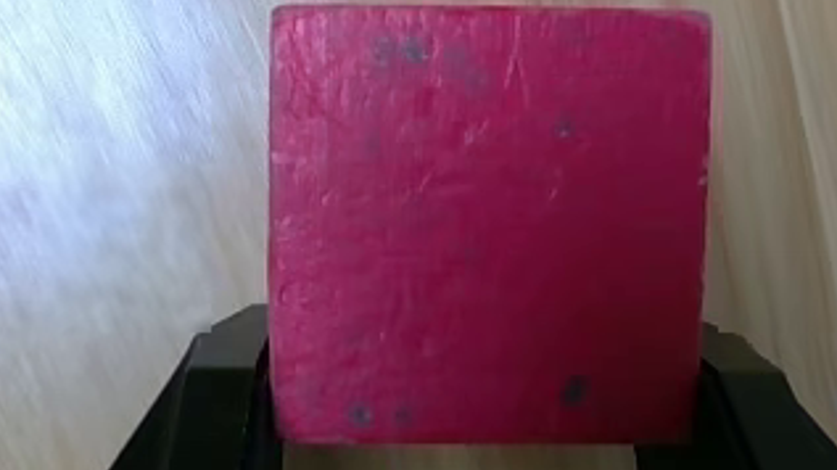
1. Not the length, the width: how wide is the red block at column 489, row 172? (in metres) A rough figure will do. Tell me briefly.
The estimated width of the red block at column 489, row 172 is 0.04 metres.
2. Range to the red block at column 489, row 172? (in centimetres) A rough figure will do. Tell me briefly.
The z-distance from the camera to the red block at column 489, row 172 is 10 centimetres.
